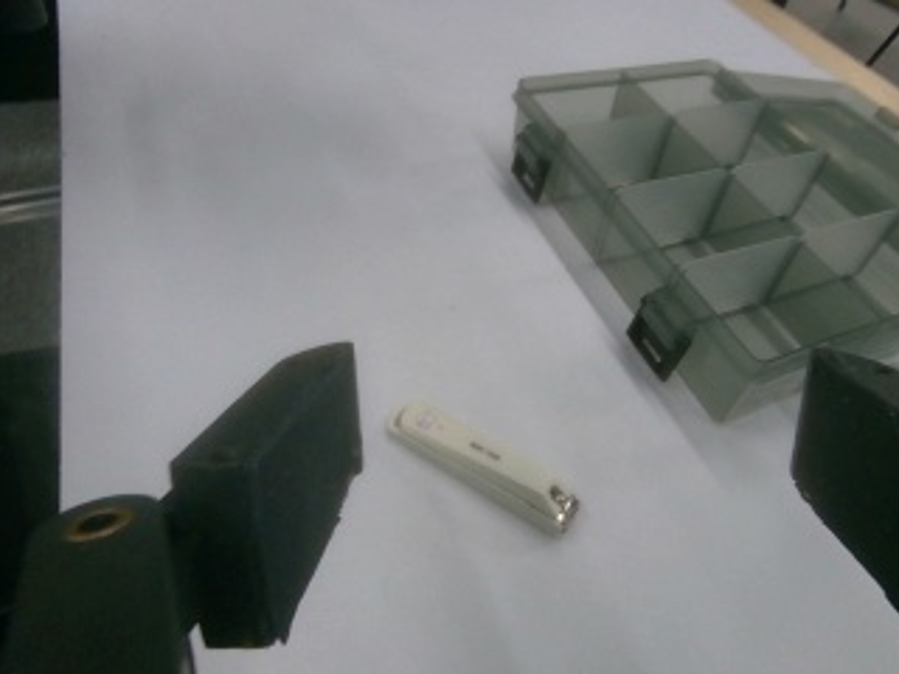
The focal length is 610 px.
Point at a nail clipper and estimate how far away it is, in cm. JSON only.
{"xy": [484, 467], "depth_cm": 19.7}
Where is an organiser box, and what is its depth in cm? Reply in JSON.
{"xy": [773, 228], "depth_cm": 26.1}
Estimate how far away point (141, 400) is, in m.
0.211
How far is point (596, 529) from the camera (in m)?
0.202
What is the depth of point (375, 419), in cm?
21.8
